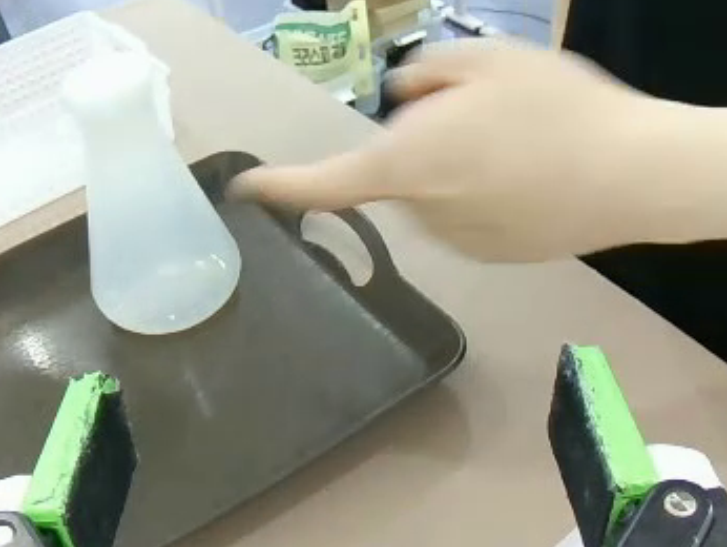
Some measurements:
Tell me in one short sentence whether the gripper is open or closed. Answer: The gripper is open.
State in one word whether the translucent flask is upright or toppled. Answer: Upright
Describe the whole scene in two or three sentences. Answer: A translucent conical container rests on a dark tray with a cut-out handle, on a light brown table. A person's hand reaches in from the right, blurred by movement. Two green and black gripper jaws show at the bottom, and a pale package and other items sit in the background.
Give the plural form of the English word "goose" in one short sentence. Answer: The plural of "goose" is "geese".
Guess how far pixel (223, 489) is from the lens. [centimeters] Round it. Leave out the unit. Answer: 40
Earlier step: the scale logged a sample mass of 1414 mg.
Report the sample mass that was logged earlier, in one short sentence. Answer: The logged sample mass was 1414 mg.
